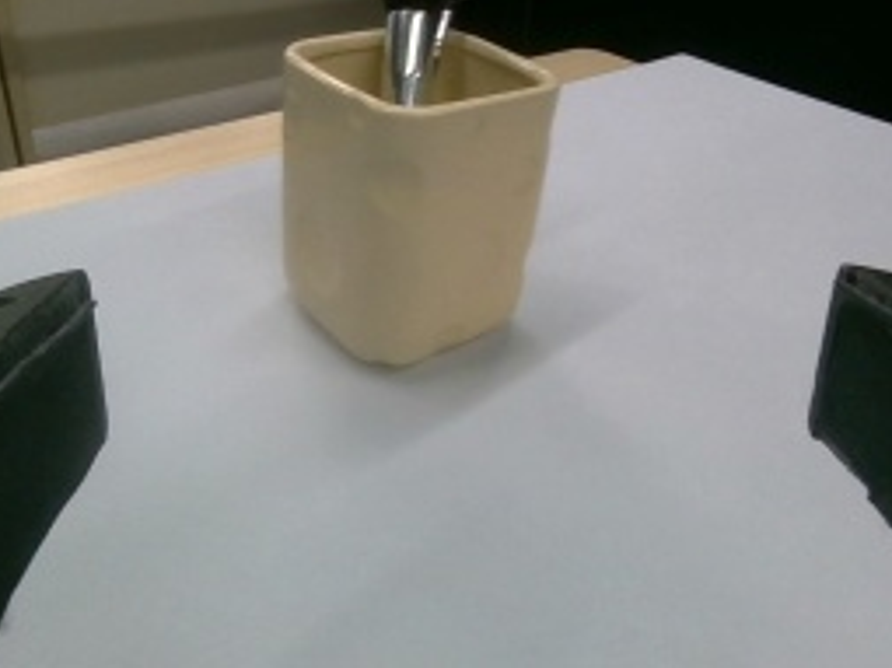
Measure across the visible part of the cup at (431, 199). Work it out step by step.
Real size ~ 9.5 cm
Endpoints: (285, 199), (536, 199)
Size in pixels = 536 - 285 = 251 px
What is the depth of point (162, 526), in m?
0.228
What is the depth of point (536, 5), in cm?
151.2
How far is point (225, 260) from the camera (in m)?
0.350
